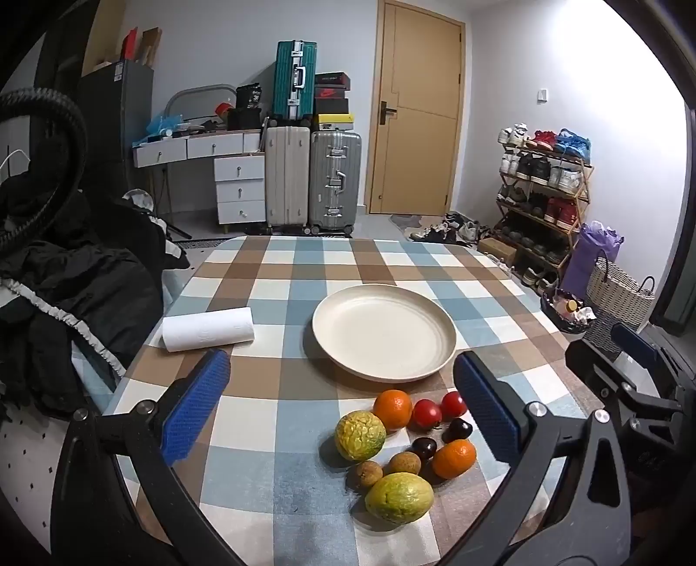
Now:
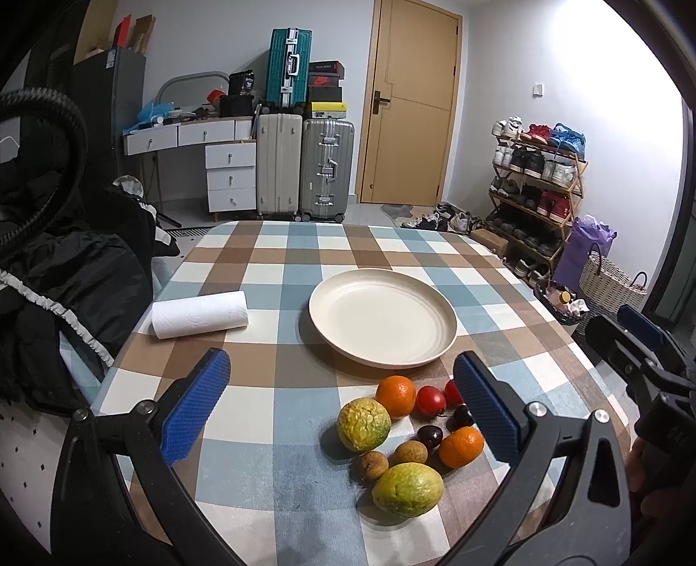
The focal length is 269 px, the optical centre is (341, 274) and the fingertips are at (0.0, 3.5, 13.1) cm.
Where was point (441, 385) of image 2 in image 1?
[438, 399]
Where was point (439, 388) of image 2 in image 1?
[435, 401]
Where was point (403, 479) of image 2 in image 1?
[393, 488]
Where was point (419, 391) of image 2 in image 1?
[416, 404]
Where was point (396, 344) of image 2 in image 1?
[396, 358]
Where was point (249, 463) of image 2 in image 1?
[250, 469]
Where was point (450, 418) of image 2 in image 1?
[446, 431]
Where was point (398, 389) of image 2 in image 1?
[394, 403]
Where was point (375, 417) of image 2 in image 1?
[370, 428]
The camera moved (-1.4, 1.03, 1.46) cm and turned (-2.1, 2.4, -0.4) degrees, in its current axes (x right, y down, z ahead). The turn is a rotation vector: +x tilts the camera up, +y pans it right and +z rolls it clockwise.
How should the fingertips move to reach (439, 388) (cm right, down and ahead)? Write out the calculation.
Same point in image 1: (435, 401)
Lens distortion: too large to triangulate
Depth by eye ≈ 30.2 cm
Right of the camera ≈ 12.4 cm
Down from the camera ≈ 14.4 cm
Offset = (right, down, depth) - fingertips = (12.4, 14.4, 30.2) - (0.0, 3.5, 13.1) = (12.4, 10.9, 17.1) cm
Between the fingers? no
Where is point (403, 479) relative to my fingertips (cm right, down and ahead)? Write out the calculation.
Same point in image 1: (393, 488)
Lens distortion: too large to triangulate
Depth by eye ≈ 16.1 cm
Right of the camera ≈ 4.9 cm
Down from the camera ≈ 16.1 cm
Offset = (right, down, depth) - fingertips = (4.9, 16.1, 16.1) - (0.0, 3.5, 13.1) = (4.9, 12.6, 3.0) cm
Between the fingers? no
